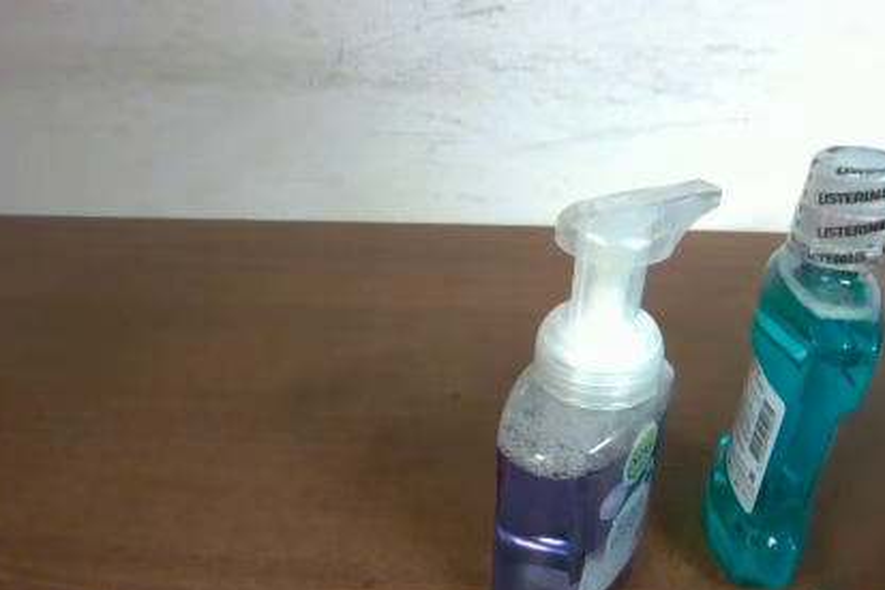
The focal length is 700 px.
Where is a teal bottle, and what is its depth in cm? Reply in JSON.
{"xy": [819, 312], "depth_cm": 23.2}
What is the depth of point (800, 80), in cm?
53.3
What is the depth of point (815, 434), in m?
0.252
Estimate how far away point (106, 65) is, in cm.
57.3
